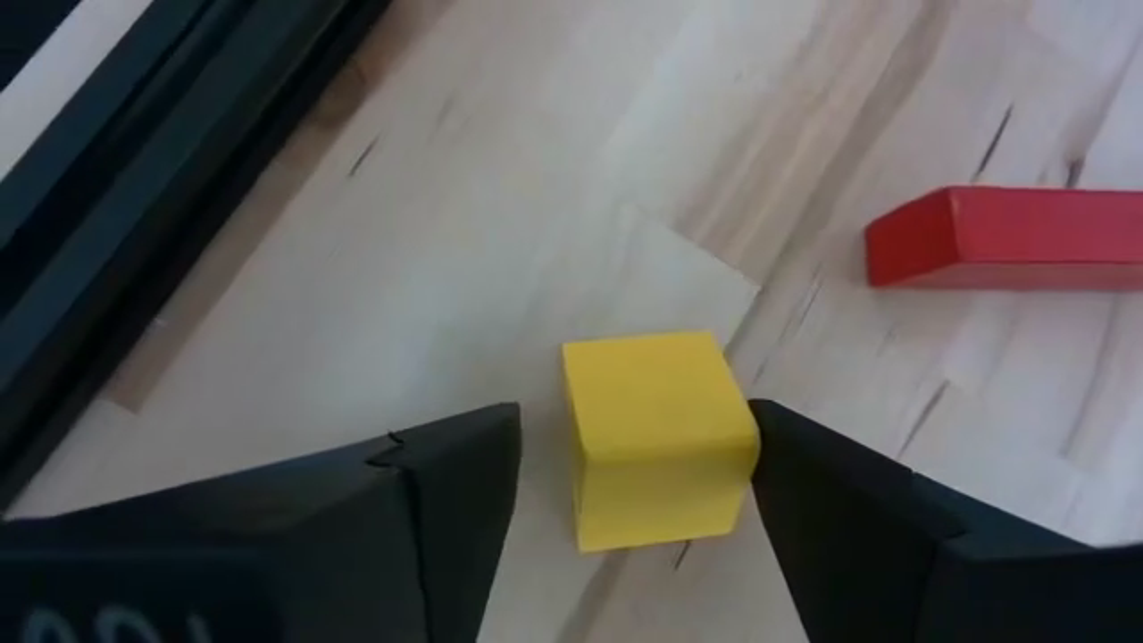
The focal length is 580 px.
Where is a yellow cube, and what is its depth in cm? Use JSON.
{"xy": [656, 434], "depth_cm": 9.1}
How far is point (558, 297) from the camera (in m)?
0.112
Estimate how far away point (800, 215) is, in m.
0.121
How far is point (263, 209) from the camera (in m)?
0.107
